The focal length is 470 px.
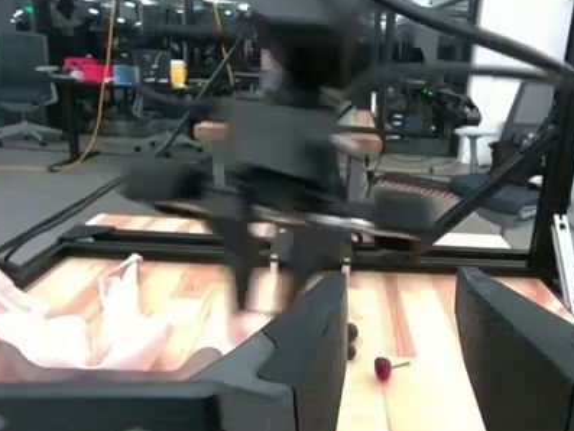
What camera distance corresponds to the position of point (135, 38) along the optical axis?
4472 millimetres

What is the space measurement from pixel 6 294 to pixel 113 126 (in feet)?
15.181

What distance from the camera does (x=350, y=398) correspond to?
44.6 centimetres

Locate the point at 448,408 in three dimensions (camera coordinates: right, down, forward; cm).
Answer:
(15.4, 18.4, 43.0)

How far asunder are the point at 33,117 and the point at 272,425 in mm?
5662

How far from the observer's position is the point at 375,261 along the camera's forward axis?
28.03 inches

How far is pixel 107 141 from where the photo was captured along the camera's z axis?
4.899 meters

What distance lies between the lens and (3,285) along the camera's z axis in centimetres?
58.2

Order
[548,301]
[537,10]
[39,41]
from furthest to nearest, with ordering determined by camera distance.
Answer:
1. [39,41]
2. [537,10]
3. [548,301]

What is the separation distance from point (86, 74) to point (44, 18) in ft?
3.048

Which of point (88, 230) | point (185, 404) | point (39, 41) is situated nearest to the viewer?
point (185, 404)

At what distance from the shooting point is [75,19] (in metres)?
4.534

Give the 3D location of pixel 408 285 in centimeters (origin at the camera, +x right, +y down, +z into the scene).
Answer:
(17.9, 10.3, 67.0)

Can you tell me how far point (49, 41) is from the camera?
452.9 cm

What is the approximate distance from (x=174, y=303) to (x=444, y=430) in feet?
1.186

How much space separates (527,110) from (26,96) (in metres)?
4.320

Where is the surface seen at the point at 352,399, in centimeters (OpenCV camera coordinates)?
(6.3, 17.7, 44.6)

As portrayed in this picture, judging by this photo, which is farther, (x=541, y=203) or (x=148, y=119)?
(x=148, y=119)

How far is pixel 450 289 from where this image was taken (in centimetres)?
65.7

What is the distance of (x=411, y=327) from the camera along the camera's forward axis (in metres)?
0.564

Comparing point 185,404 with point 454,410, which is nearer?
point 185,404

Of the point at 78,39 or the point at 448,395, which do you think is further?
the point at 78,39

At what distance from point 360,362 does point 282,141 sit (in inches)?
13.13
